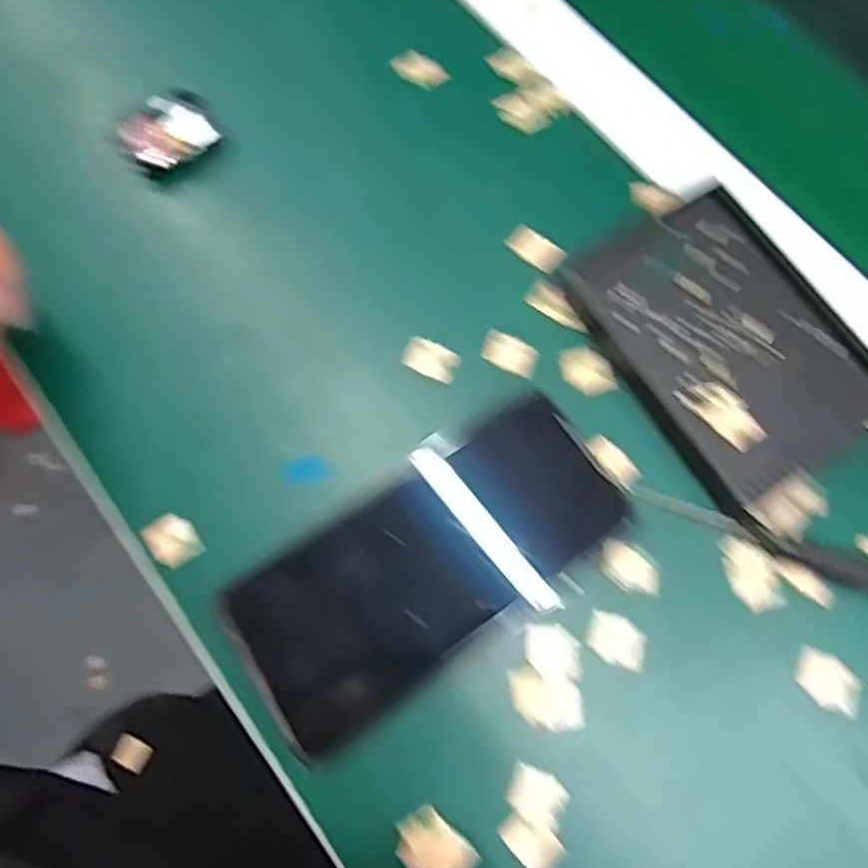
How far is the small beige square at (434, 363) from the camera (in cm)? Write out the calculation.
Endpoints: (405, 347), (455, 372)
Real size ≈ 2.6 cm
Size in pixels = √((455 − 405)² + (372 − 347)²) = 56 px
Focal length ≈ 720 px
Depth = focal length × real size / size in pixels = 720 × 2.6 / 56 = 33.4 cm
